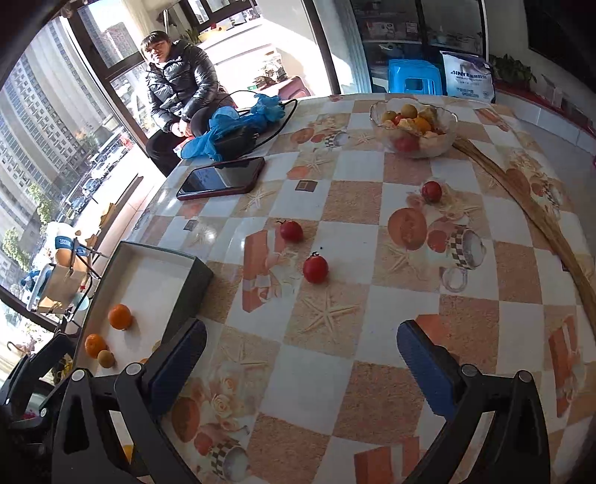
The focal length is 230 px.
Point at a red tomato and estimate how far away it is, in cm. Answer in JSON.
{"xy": [315, 269], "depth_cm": 19.5}
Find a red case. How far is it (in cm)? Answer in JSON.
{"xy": [249, 187], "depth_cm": 30.4}
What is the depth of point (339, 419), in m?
0.14
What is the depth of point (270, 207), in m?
0.27
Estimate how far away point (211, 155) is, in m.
0.36
